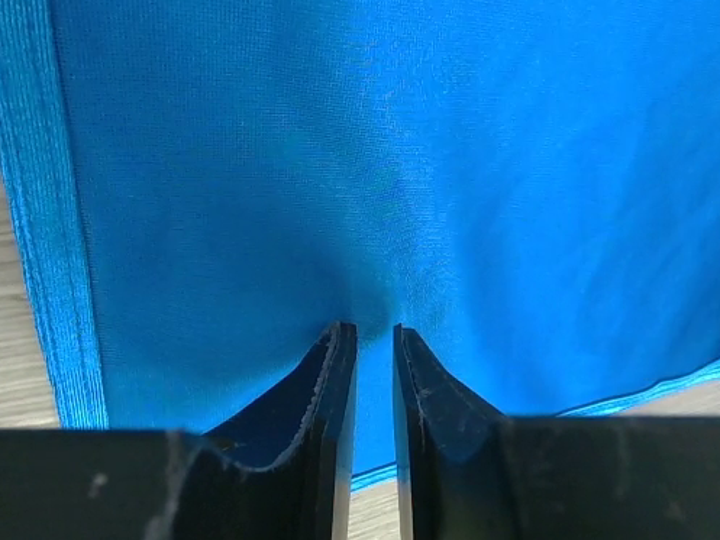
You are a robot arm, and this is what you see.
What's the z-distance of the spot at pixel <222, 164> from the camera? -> 11.3 centimeters
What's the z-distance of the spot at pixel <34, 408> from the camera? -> 12.5 centimeters
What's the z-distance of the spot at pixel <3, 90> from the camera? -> 8.8 centimeters
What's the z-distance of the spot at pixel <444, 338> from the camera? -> 17.4 centimeters
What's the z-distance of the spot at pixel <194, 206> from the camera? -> 11.6 centimeters
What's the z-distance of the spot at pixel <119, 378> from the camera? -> 13.0 centimeters
